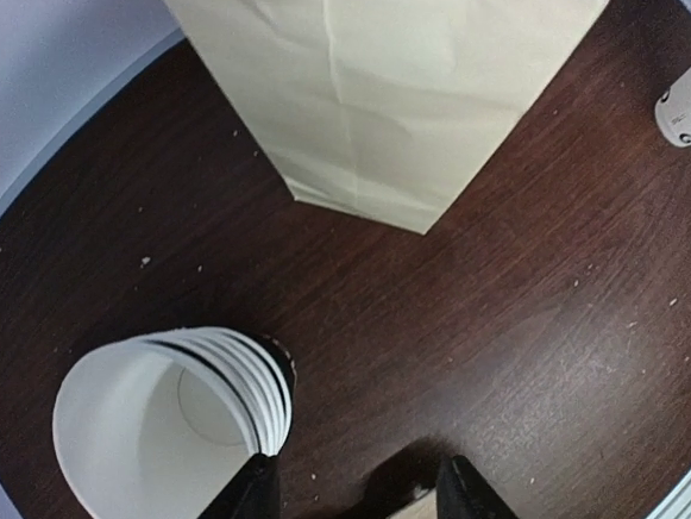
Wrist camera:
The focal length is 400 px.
Find the depth of the spot at pixel (257, 501). I need it in cm. A rough figure will do. Say it as you would aloud.
Seven centimetres.

In three-dimensional space, how far apart are the spot at pixel (257, 501) and the spot at pixel (308, 33) in cm? A rough figure will do. Say it as you would aloud.
Eleven centimetres.

Is it the case that the spot at pixel (246, 52) is closer to the camera than the spot at pixel (526, 371)?
Yes.

What's the depth of the spot at pixel (494, 281) in this frame in cm? A rough figure will do. Say it as you would aloud.
Thirty-two centimetres.

Let me know the depth of the spot at pixel (308, 33). I need it in cm. A rough figure will do. Say it as you would aloud.
Nine centimetres.

Along the viewing direction, how far away is the spot at pixel (345, 207) in cm? A rough figure will do. Say it as you would aloud.
Thirty centimetres.

need distance the spot at pixel (246, 52) to the spot at pixel (544, 505)
I need it in cm. A rough figure will do. Say it as you would aloud.
Forty centimetres.

Please report the distance between the lens and the spot at pixel (544, 505). I need it in cm. A rough figure will do. Say it as you would aloud.
Twenty-nine centimetres.

